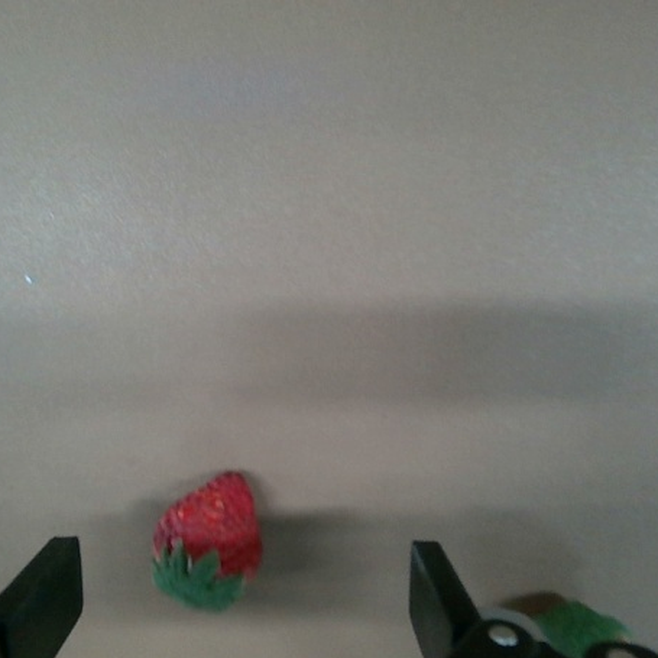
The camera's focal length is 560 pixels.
Q: What lateral correction lines the TCP up with the strawberry @ (207,541), in meters?
A: left: 0.012 m
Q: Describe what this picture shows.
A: A red toy-like strawberry with a green leafy top lies on a plain light surface near the black jaws of a gripper, with a partly hidden green and brown object at the lower right.
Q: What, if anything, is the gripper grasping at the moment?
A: Nothing, as far as can be seen
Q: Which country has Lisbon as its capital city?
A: Portugal
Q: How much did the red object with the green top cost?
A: The photo doesn't show its price, so I can't tell.
